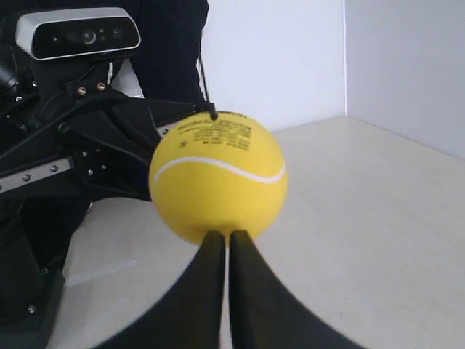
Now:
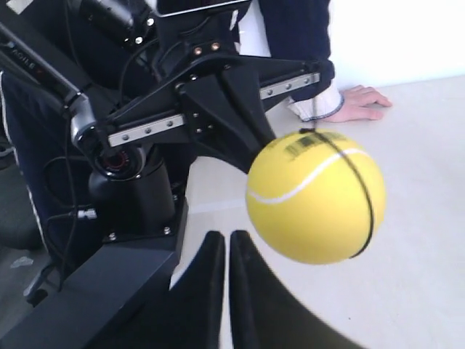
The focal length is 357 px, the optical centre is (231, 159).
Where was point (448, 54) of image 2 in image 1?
[311, 102]
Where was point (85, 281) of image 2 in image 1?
out of view
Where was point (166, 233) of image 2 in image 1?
[31, 312]
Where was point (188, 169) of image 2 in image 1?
[70, 238]
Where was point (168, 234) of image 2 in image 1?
[33, 313]
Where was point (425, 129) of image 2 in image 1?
[297, 168]
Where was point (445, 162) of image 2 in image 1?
[313, 194]
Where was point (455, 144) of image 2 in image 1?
[321, 177]
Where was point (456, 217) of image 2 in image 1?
[322, 243]
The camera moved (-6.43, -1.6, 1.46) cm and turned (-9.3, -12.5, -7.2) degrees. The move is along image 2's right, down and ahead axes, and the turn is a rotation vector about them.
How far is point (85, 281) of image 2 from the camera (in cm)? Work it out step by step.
Same point in image 1: out of view, so can't triangulate
Depth by eye ≈ 43.5 cm
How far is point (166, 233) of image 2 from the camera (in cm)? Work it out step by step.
Same point in image 1: (31, 312)
Lens distortion: small
Without the rotation = (31, 312) rotated by (9.3, 12.5, 7.2) degrees = (119, 219)
Parallax in x = 119 − 166 = -47 px
Pixels from centre = 119 − 231 = -112 px
Depth = (focal length × move right − pixels from centre × move ahead) ÷ parallax = (357 × (-6.43) − (-112) × 1.46) ÷ (-47) = (-2295.51 − (-163.52)) ÷ (-47) = -2131.99 ÷ (-47) = 45.4 cm
